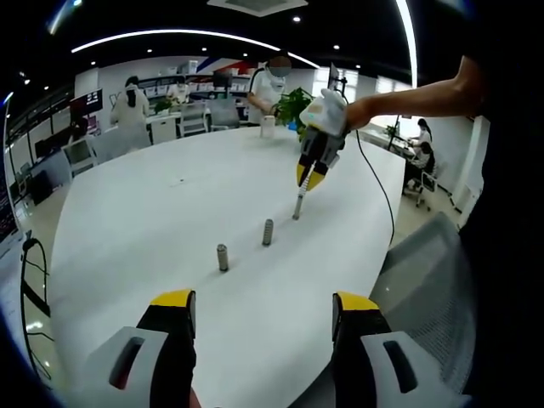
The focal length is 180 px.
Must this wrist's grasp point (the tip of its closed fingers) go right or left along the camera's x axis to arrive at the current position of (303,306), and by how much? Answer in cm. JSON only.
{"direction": "right", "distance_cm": 5.2}

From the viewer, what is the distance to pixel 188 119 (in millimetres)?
2501

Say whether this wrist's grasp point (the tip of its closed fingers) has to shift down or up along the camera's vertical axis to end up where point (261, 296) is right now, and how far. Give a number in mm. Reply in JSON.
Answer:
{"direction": "down", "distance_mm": 71}

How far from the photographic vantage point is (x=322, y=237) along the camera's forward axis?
0.376 metres

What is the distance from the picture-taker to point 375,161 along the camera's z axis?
3.295ft

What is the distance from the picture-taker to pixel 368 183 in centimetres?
66.5

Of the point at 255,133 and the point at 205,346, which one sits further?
the point at 255,133

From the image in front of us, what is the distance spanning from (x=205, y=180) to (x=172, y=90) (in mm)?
4277

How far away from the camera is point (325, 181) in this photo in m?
0.616

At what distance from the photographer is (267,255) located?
1.065 feet

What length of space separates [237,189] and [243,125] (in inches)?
83.48

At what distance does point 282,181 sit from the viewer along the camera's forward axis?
1.889ft

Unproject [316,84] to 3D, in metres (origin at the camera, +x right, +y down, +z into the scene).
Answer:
(1.619, -4.206, 4.671)

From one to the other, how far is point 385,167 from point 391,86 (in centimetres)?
488.9

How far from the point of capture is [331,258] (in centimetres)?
32.8

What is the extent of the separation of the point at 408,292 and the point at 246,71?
22.322 feet

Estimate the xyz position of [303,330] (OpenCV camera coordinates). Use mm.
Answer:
(52, 168, 213)

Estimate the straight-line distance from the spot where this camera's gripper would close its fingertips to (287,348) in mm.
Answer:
146

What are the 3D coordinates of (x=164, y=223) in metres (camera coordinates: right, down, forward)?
(-0.233, 0.026, 0.360)

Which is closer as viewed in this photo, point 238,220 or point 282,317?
point 282,317

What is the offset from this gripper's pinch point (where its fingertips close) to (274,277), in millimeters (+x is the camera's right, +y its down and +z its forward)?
(8, 50, 171)

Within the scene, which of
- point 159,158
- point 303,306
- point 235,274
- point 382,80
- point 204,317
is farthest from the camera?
point 382,80

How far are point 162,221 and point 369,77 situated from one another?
6157mm

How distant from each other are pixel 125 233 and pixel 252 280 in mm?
312

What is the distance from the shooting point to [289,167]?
68.7 centimetres

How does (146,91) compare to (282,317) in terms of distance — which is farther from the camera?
(146,91)

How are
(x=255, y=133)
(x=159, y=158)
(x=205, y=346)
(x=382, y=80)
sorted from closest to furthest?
(x=205, y=346) → (x=159, y=158) → (x=255, y=133) → (x=382, y=80)
